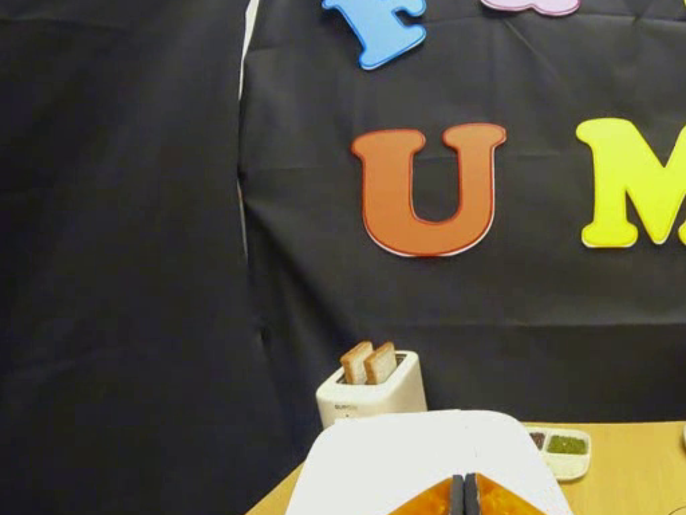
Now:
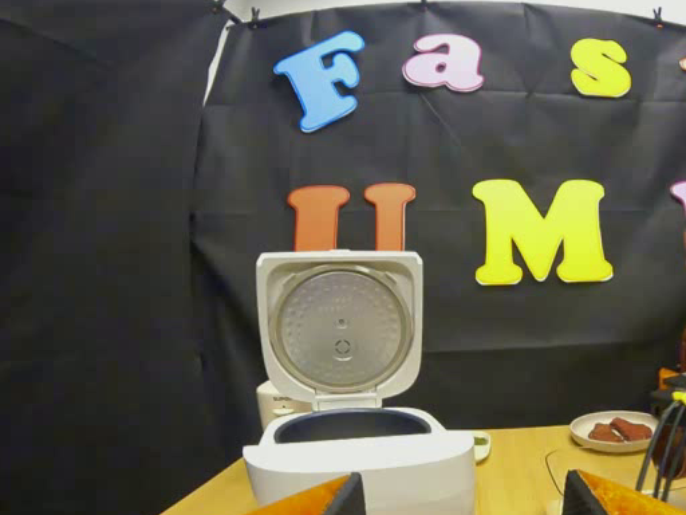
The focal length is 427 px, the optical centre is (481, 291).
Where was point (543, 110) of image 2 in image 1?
[655, 38]
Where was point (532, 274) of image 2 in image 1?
[649, 235]
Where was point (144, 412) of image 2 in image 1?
[199, 400]
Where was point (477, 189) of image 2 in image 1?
[582, 130]
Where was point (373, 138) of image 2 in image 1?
[449, 73]
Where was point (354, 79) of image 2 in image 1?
[419, 7]
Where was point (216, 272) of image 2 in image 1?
[273, 236]
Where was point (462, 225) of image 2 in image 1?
[565, 174]
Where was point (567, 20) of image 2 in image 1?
out of view
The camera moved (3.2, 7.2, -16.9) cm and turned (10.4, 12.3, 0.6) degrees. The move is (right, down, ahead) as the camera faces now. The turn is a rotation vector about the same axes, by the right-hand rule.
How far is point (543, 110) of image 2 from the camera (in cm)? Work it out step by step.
In image 1: (655, 38)
Lens distortion: too large to triangulate
Depth by eye ≈ 100.6 cm
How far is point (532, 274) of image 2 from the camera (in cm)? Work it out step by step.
In image 1: (649, 235)
Lens distortion: too large to triangulate
Depth by eye ≈ 99.3 cm
